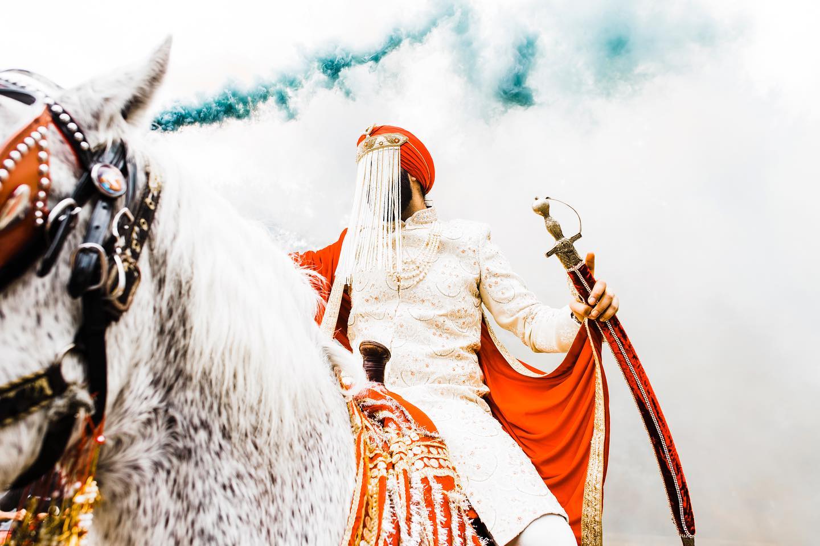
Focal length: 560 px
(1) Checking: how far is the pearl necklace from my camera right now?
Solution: 1456 mm
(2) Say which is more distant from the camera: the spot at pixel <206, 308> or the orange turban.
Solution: the orange turban
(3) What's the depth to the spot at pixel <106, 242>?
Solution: 581 mm
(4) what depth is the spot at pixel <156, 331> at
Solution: 638 mm
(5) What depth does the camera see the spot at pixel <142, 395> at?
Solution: 630 mm
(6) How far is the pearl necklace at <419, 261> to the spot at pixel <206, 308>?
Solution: 838 mm
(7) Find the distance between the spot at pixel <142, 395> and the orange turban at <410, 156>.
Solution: 1060 mm
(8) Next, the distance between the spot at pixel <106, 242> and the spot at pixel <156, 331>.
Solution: 117 mm
